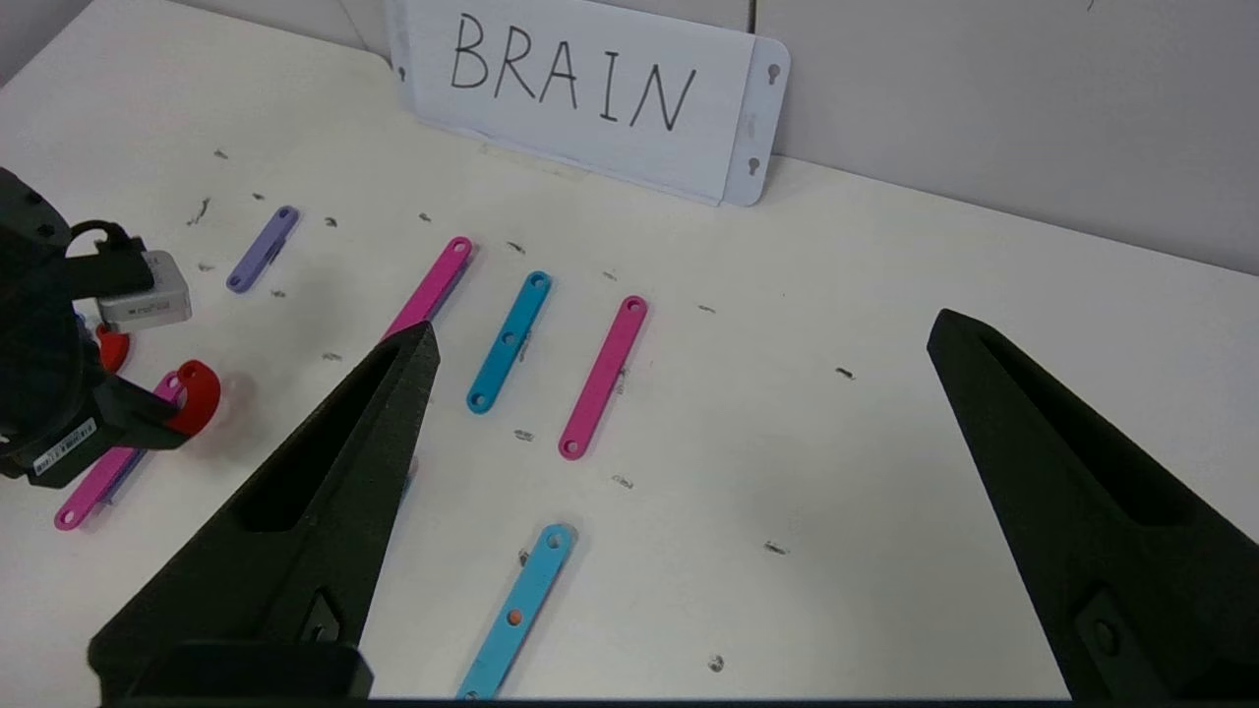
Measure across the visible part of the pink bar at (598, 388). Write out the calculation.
Physical span ≈ 12.9 cm
Opposite edges: (567, 458), (639, 297)
Span in the image = √((639 − 567)² + (458 − 297)²) = 176 px
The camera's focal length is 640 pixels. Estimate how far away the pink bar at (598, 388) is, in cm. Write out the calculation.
Distance from the camera = focal length × physical span ÷ span in the image = 640 × 12.9 ÷ 176 = 46.9 cm
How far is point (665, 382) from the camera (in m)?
0.447
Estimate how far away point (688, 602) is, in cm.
38.5
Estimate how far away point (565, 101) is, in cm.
51.2
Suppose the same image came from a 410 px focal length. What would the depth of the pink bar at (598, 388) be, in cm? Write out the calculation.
Distance from the camera = focal length × physical span ÷ span in the image = 410 × 12.9 ÷ 176 = 30.1 cm
